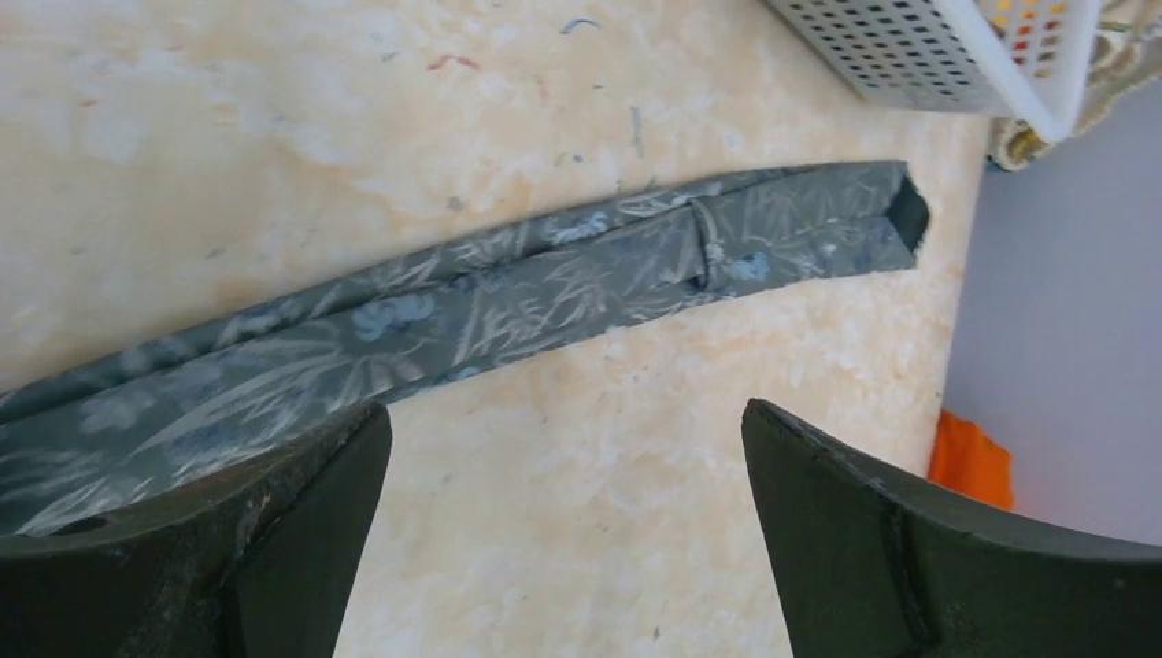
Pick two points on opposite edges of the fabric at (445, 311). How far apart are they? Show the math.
Actual size ≈ 5.1 cm
Endpoints: (426, 249), (465, 376)
Apparent size = √((465 − 426)² + (376 − 249)²) = 133 px
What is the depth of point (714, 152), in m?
0.318
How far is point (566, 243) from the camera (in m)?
0.262
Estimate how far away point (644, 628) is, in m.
0.314
